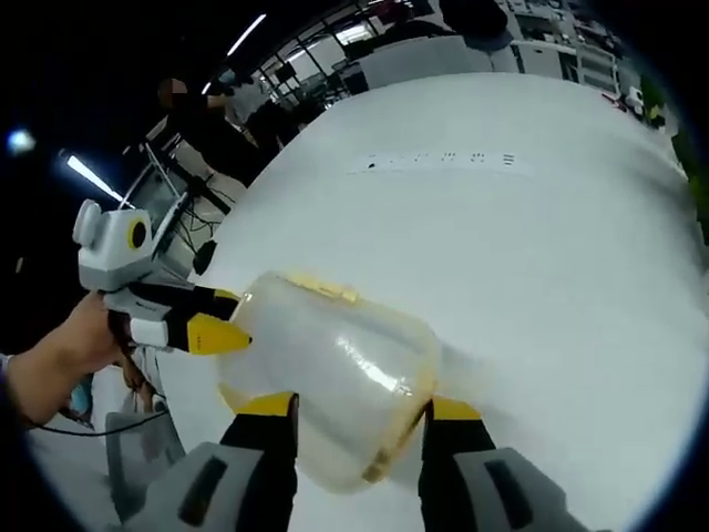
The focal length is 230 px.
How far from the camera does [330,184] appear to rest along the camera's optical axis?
0.378 metres

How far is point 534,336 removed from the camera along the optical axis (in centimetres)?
13.5

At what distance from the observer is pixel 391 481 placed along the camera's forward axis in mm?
131

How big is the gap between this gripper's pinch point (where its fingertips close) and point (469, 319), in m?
0.093

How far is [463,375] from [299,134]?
0.879m

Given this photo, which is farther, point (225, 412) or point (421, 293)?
point (225, 412)

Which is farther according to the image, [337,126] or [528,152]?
[337,126]

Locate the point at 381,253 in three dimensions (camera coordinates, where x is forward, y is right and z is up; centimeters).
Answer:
(24.7, 2.7, 3.2)

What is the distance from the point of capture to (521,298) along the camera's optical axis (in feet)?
0.503

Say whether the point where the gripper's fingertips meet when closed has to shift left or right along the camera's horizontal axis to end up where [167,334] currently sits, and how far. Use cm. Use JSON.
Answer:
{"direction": "left", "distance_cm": 14.5}

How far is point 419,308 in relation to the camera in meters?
0.196

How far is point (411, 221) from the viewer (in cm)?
24.8

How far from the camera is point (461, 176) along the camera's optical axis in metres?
0.245

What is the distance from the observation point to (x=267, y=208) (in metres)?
0.463

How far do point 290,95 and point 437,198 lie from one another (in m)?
4.745

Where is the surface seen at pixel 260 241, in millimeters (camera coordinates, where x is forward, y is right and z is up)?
(401, -176, 78)

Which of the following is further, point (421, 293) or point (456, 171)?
point (456, 171)

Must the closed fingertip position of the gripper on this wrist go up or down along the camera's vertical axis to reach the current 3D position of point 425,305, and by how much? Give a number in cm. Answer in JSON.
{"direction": "up", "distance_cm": 3.6}

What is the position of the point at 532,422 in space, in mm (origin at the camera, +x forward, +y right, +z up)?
(106, 123, -98)

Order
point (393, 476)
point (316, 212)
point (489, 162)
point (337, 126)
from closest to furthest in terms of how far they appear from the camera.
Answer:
point (393, 476) → point (489, 162) → point (316, 212) → point (337, 126)

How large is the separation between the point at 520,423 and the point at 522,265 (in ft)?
0.424

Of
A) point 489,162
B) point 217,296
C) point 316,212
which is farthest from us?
point 316,212

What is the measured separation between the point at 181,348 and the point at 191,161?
531.9cm

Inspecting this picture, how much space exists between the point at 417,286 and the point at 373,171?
223mm

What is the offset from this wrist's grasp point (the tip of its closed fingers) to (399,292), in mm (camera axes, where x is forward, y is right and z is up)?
(86, 29, 47)

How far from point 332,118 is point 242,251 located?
0.560 m

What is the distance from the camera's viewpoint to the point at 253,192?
0.593m
